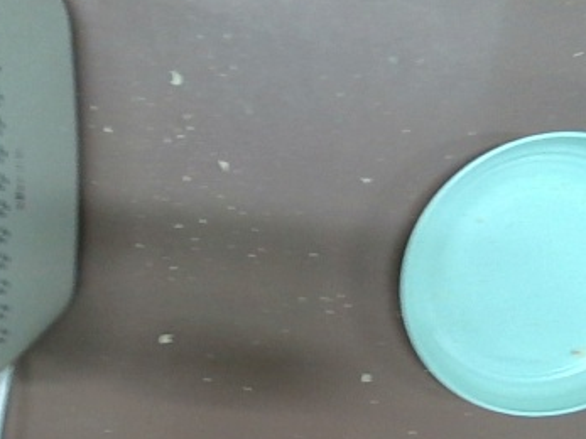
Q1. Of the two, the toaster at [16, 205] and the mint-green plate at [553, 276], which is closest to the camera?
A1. the toaster

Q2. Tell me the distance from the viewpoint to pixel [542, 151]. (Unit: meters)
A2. approximately 0.451 metres

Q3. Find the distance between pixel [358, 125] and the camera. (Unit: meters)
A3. approximately 0.455 metres

